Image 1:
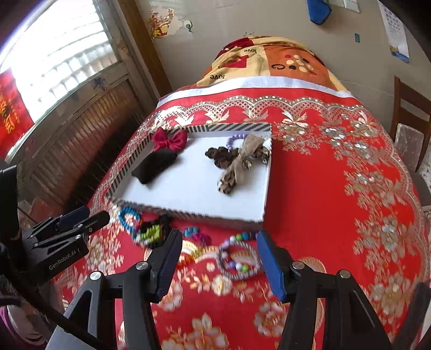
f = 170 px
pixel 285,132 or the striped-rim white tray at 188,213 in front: The striped-rim white tray at 188,213.
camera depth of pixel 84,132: 43 centimeters.
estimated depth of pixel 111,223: 31 centimeters.
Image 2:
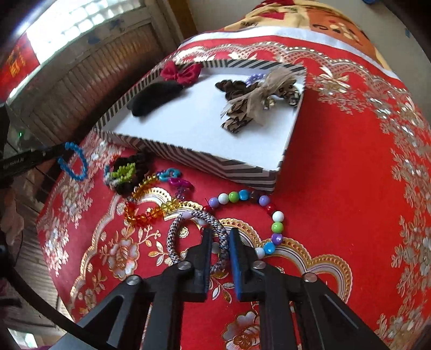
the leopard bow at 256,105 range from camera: 17 centimeters.
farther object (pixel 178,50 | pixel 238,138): Pixel 178,50.
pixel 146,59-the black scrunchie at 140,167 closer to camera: The black scrunchie at 140,167.
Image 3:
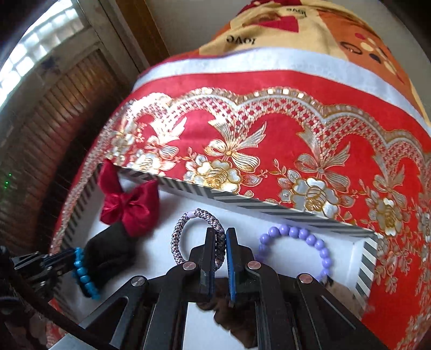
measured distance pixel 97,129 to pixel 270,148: 50 centimeters.
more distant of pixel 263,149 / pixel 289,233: Pixel 263,149.
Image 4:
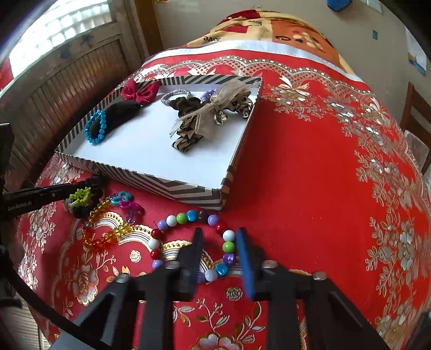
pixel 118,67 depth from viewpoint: 47 centimeters.
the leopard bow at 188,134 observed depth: 17 centimeters.
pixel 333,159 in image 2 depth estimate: 14 centimeters.
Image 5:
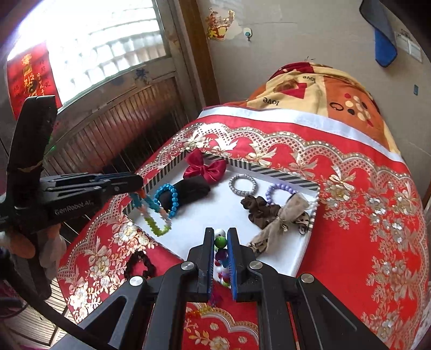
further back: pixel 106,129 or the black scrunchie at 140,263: Pixel 106,129.
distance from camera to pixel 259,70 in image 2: 23 centimeters.
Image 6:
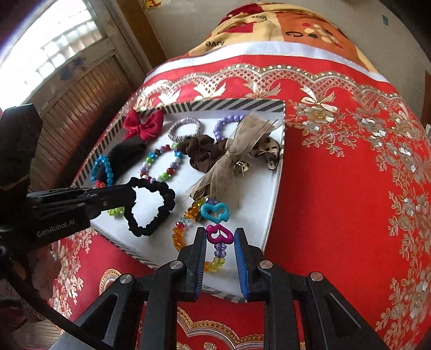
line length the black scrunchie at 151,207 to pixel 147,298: 14 centimeters.
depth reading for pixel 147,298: 6 centimeters.
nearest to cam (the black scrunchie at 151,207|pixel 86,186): The black scrunchie at 151,207.
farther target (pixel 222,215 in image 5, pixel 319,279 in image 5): Pixel 222,215 in image 5.
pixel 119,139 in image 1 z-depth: 60 centimeters.
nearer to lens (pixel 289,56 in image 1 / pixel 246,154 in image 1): Pixel 246,154 in image 1.
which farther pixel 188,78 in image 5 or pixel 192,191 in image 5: Pixel 188,78 in image 5.
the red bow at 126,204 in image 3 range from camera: 16 centimeters.
